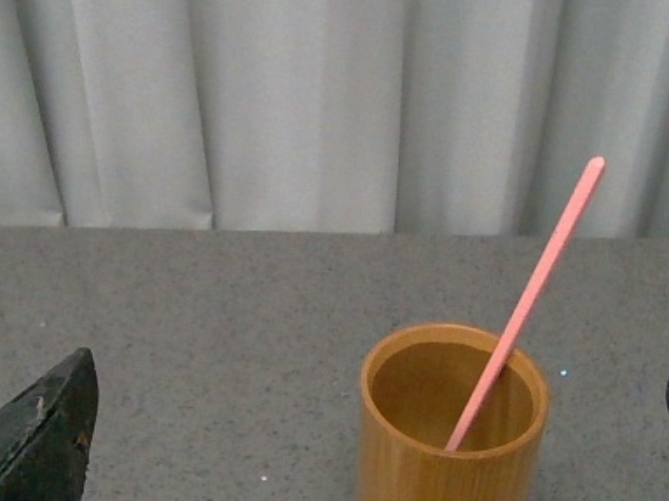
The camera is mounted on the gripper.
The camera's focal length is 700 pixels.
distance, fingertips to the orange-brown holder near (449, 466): 205 millimeters
